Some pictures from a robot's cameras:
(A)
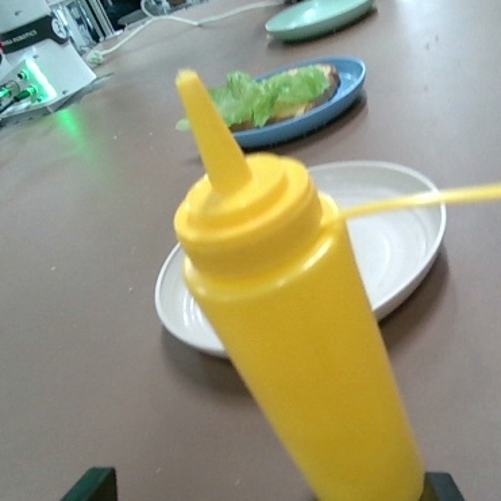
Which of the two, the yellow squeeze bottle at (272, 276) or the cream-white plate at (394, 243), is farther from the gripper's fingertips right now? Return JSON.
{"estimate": "cream-white plate"}
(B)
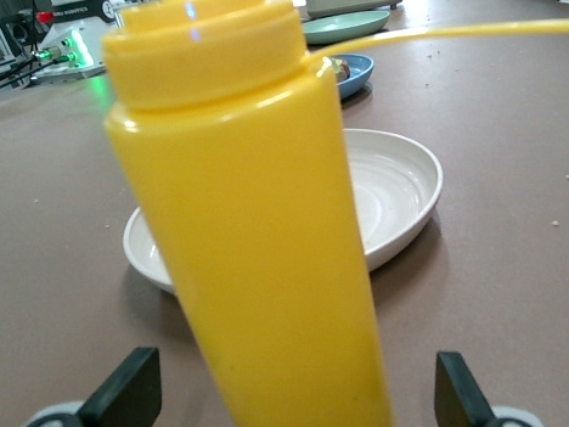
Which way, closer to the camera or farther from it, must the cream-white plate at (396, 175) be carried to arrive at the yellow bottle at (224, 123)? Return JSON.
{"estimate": "closer"}
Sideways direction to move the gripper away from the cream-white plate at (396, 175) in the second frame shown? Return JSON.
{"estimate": "left"}
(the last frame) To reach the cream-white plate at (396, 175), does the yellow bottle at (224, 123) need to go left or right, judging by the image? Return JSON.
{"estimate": "right"}
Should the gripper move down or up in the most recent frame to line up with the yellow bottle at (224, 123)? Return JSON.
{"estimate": "up"}
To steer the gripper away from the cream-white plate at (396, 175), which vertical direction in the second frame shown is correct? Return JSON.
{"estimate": "down"}
